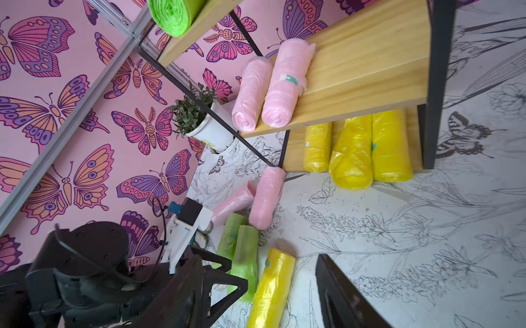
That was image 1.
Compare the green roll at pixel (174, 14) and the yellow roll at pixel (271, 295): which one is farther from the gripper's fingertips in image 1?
the yellow roll
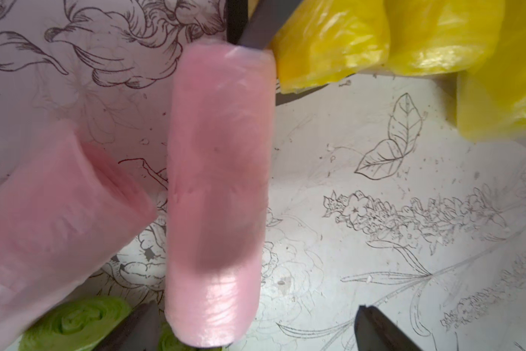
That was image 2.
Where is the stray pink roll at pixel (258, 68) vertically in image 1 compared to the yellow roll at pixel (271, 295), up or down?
up
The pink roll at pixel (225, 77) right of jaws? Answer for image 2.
nope
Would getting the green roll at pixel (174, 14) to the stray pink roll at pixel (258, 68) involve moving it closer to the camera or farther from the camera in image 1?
farther
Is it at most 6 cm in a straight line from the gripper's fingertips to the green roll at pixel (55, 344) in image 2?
nope
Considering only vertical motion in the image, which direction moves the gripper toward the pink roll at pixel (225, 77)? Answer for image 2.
up
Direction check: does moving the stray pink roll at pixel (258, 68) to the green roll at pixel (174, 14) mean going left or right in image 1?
left
